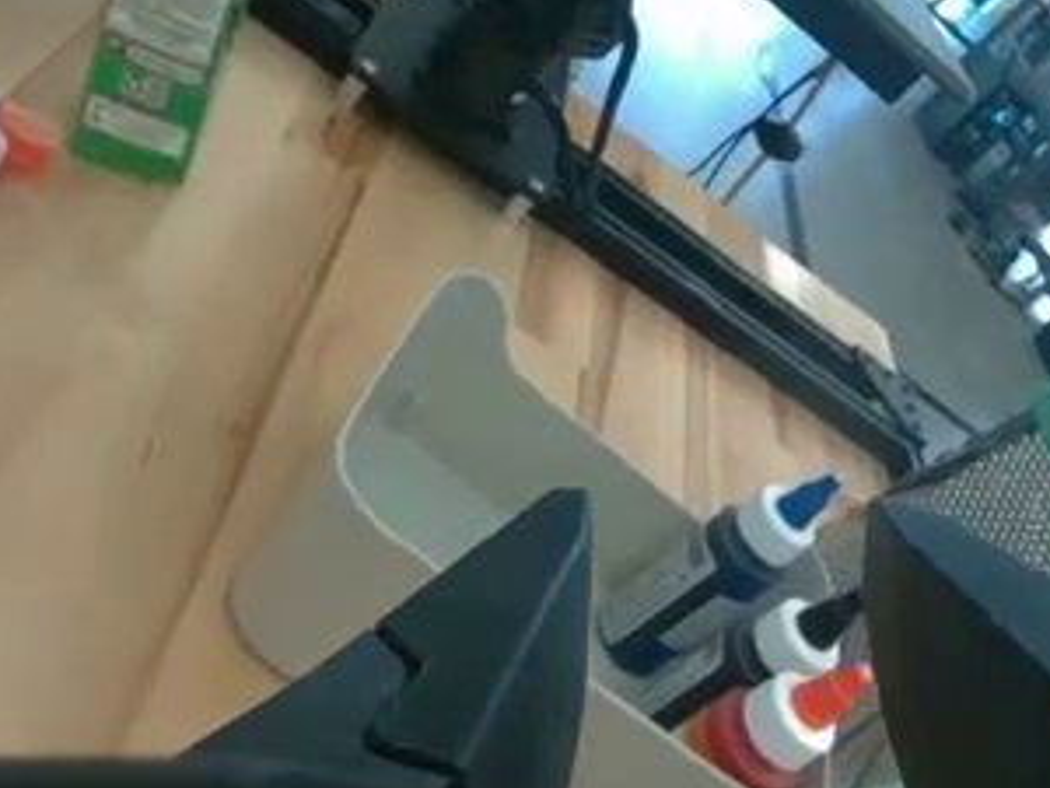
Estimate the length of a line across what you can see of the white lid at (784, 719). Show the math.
Real span ≈ 2.7 cm
Edges: (766, 684), (807, 765)
Span in pixels = √((807 - 766)² + (765 - 684)²) = 91 px
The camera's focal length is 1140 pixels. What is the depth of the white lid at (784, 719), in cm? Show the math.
Distance = focal length · real span / span in pixels = 1140 · 2.7 / 91 = 33.8 cm
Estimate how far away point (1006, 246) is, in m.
4.625
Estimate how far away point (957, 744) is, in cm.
8.3
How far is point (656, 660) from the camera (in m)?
0.449
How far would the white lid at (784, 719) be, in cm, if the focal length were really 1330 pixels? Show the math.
Distance = focal length · real span / span in pixels = 1330 · 2.7 / 91 = 39.5 cm
